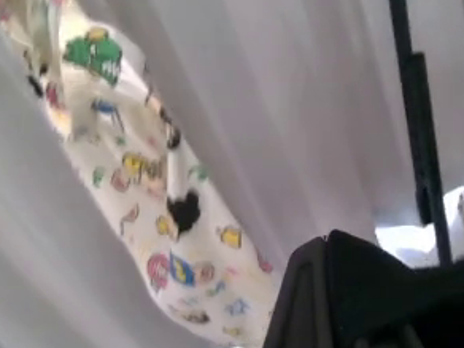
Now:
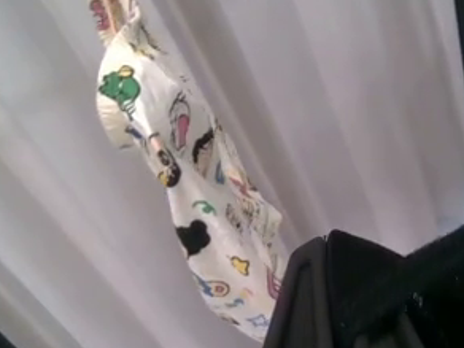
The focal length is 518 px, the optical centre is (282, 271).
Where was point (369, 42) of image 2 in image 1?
[301, 35]
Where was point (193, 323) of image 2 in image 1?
[129, 326]
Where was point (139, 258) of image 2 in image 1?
[69, 260]
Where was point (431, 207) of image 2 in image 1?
[366, 200]
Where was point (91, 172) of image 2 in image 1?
[12, 171]
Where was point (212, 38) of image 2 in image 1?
[139, 29]
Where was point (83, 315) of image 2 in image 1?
[9, 323]
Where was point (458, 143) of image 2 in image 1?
[391, 137]
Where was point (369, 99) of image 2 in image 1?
[303, 93]
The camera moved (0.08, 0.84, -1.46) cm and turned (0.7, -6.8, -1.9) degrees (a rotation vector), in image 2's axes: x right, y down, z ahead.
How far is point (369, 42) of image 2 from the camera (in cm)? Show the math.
Same point in image 1: (301, 35)
Lens distortion: small
Without the rotation = (301, 35) rotated by (-0.7, 6.8, 1.9) degrees = (371, 42)
Parallax in x = 371 - 369 = 2 px, too small to triangulate
Depth ≈ 115.3 cm
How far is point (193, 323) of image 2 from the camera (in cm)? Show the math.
Same point in image 1: (129, 326)
Lens distortion: small
Without the rotation = (129, 326) rotated by (-0.7, 6.8, 1.9) degrees = (192, 327)
Parallax in y = 327 - 323 = 4 px, too small to triangulate
Depth ≈ 130.4 cm
